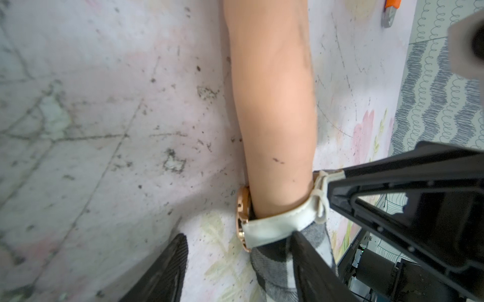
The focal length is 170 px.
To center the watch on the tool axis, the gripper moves one centimetre to the right and zero centimetres up.
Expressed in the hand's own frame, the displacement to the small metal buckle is zero centimetres to the right, one centimetre up and two centimetres forward.
